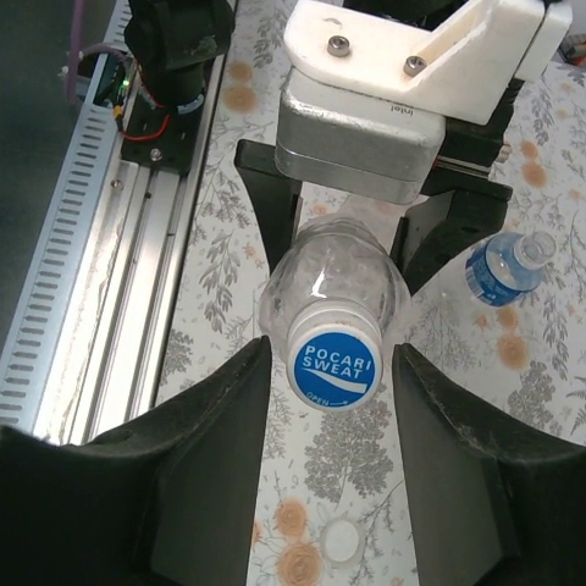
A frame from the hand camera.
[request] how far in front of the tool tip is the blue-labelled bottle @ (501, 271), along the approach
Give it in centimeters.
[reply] ~22.2 cm.
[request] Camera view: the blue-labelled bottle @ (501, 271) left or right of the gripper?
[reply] Right.
